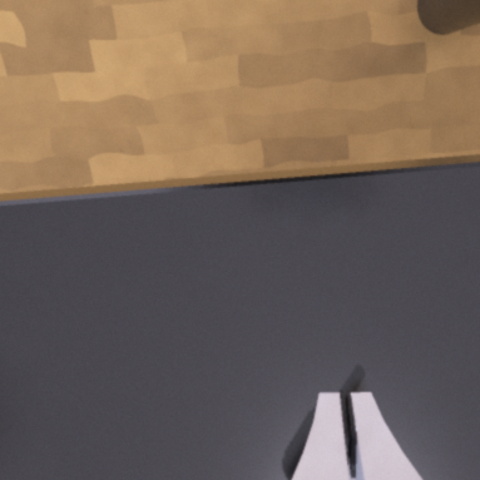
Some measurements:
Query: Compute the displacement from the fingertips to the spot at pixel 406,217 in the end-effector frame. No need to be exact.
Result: Head 41 millimetres to the right, 21 millimetres up and 139 millimetres forward.
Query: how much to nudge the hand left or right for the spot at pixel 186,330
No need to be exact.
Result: Roughly 78 millimetres to the left.
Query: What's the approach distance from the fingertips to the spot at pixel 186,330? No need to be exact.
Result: Roughly 137 millimetres ahead of the tips.
